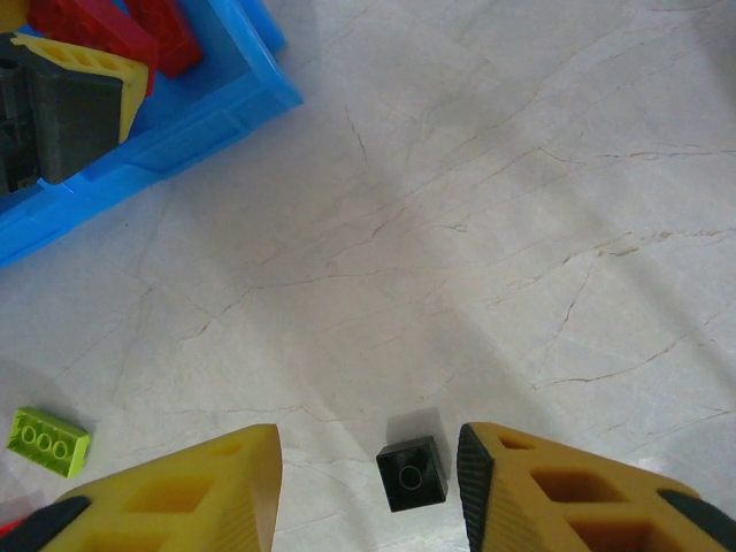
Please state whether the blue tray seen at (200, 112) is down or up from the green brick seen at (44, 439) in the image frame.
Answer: up
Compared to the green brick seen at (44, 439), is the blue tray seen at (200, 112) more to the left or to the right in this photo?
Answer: right
